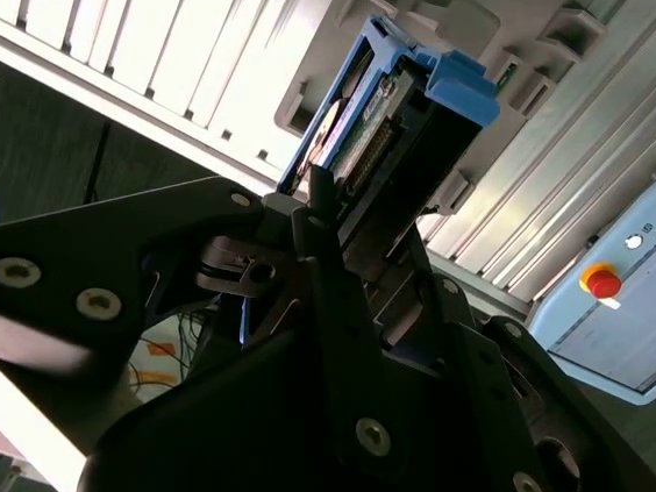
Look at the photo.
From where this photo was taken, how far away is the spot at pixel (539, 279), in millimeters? Somewhere near 531 millimeters.
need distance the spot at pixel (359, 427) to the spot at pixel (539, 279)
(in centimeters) Around 52 centimeters.
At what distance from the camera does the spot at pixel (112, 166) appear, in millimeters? It's about 1339 millimeters away.
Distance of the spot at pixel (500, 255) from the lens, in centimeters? About 52 centimeters.
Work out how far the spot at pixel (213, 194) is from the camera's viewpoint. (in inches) Roughly 4 inches.
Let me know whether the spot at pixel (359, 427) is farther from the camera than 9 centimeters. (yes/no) no
